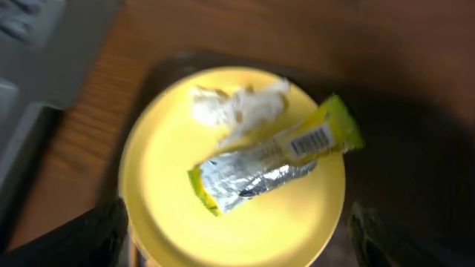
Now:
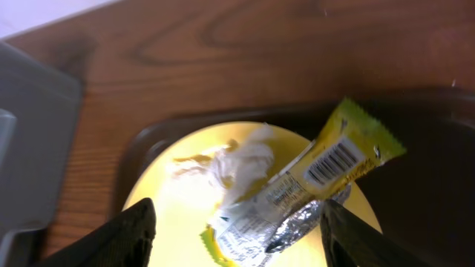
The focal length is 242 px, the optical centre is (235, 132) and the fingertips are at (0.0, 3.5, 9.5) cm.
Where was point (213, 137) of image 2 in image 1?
[237, 78]
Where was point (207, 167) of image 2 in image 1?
[225, 100]
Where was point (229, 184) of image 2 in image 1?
[240, 119]
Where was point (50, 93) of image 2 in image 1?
out of view
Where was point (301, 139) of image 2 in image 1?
[310, 102]
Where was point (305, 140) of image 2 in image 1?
[313, 104]
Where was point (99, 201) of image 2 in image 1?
[117, 102]
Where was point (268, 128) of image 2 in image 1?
[286, 84]
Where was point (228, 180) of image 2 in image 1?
[240, 116]
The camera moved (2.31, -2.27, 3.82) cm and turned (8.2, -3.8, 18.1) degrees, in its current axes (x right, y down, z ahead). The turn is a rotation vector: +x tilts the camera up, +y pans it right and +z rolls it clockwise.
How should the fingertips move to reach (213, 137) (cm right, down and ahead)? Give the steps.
In image 1: (237, 78)
Lens distortion: small
Corrected for the turn = (237, 78) rotated by (-8.2, 3.8, -18.1) degrees = (241, 112)
Disparity in x = 241 - 213 = 28 px
Pixels from centre = 241 - 235 = 6 px
Depth = (focal length · move right - pixels from centre · move ahead) / disparity = (242 · 2.31 - 6 · 3.82) / 28 = (559.02 - 22.92) / 28 = 536.1 / 28 = 19.1 cm
Right of the camera = (x - centre x) · depth / focal length = (213 - 235) · 19.1 / 242 = -1.7 cm
Down from the camera = (y - centre y) · depth / focal length = (137 - 132) · 19.1 / 242 = 0.4 cm
Offset = (right, down, depth) - fingertips = (-1.7, 0.4, 19.1) - (0.0, 3.5, 9.5) = (-1.7, -3.1, 9.6) cm
If I closed now, would that point be between the fingertips? no
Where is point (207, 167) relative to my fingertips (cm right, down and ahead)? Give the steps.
In image 1: (225, 100)
Lens distortion: small
Corrected for the turn = (225, 100) rotated by (-8.2, 3.8, -18.1) degrees = (237, 136)
Disparity in y = 136 - 167 = -31 px
Pixels from centre = 136 - 132 = 4 px
Depth = (focal length · move down - pixels from centre · move ahead) / disparity = (242 · (-2.27) - 4 · 3.82) / (-31) = (-549.34 - 15.28) / (-31) = -564.62 / (-31) = 18.2 cm
Right of the camera = (x - centre x) · depth / focal length = (207 - 235) · 18.2 / 242 = -2.1 cm
Down from the camera = (y - centre y) · depth / focal length = (167 - 132) · 18.2 / 242 = 2.6 cm
Offset = (right, down, depth) - fingertips = (-2.1, 2.6, 18.2) - (0.0, 3.5, 9.5) = (-2.1, -0.9, 8.7) cm
If I closed now, would that point be between the fingertips? no
